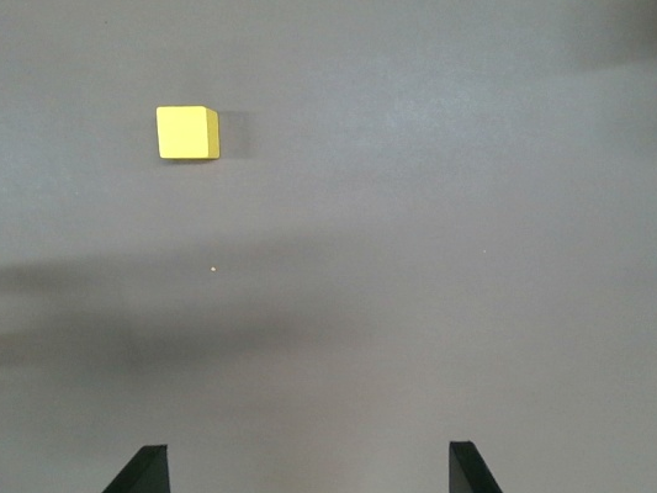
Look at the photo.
Tell me whether the jaws would still fall short of the yellow block at 189,131 once pushed 20 inches along their axis. Answer yes or no. No
How far apart sideways are the gripper tips and the yellow block at 189,131, and in what direction, in inches? Round it. left by 5
